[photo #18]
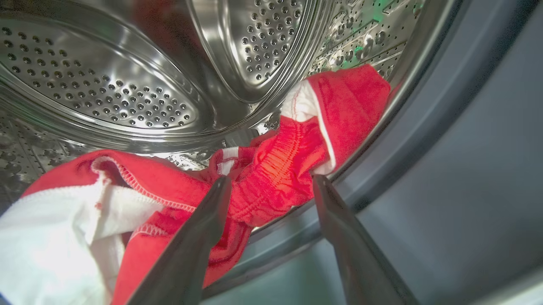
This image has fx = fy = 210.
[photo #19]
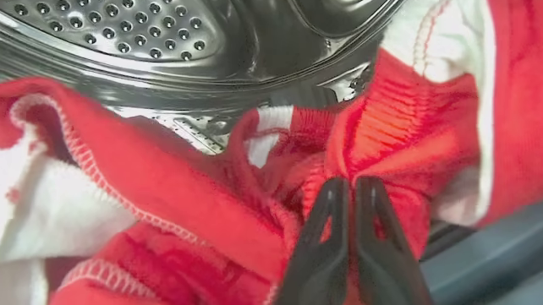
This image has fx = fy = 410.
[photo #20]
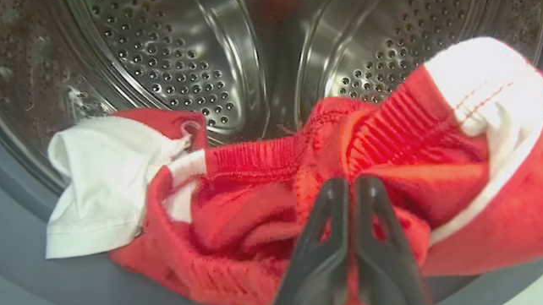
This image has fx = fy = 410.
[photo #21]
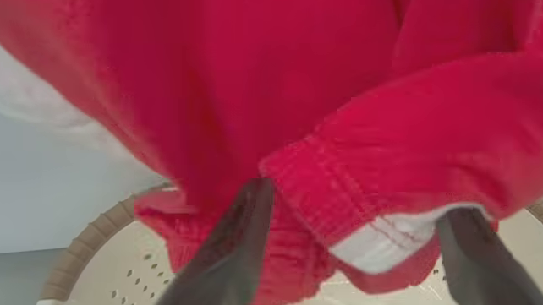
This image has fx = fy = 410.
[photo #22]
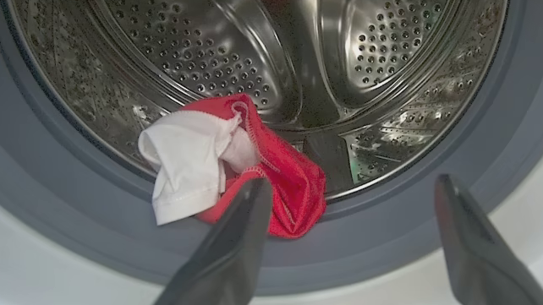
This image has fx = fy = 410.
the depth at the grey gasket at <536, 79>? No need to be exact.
The grey gasket at <536, 79> sits 197 millimetres from the camera.
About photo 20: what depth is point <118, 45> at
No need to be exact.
Point <118, 45> appears at a camera distance of 521 millimetres.
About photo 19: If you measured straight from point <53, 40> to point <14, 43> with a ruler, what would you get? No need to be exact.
Measured point to point, point <53, 40> and point <14, 43> are 28 millimetres apart.
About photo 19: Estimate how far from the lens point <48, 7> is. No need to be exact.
Relative to the camera, point <48, 7> sits at a depth of 373 millimetres.
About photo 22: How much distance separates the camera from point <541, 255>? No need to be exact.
The estimated depth of point <541, 255> from the camera is 253 millimetres.
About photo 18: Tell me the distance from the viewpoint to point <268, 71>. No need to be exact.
Relative to the camera, point <268, 71> sits at a depth of 348 millimetres.
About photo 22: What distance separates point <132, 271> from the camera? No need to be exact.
The distance from the camera to point <132, 271> is 268 millimetres.
